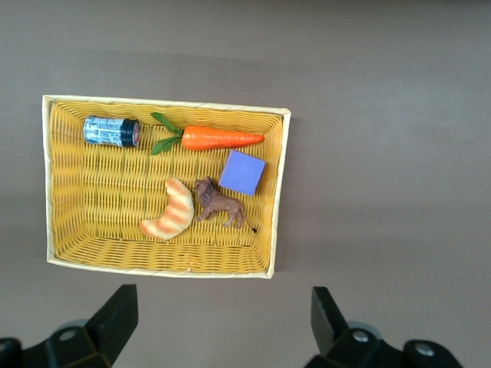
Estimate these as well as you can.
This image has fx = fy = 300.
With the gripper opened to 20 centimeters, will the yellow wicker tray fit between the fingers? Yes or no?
No
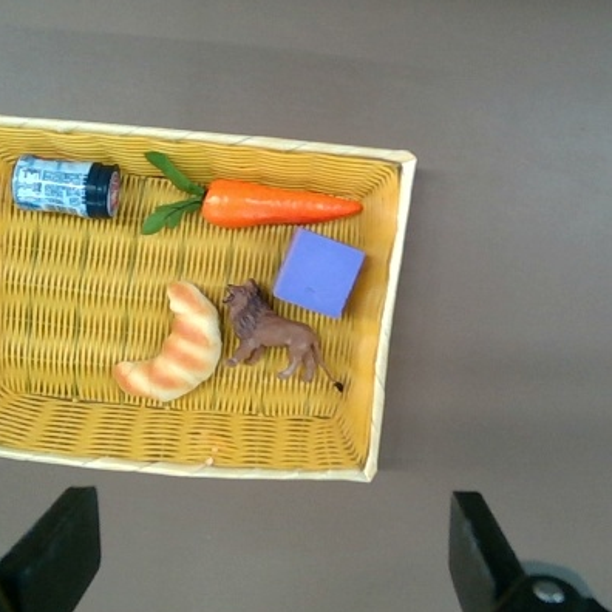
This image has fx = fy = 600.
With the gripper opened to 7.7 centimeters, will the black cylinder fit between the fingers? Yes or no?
Yes
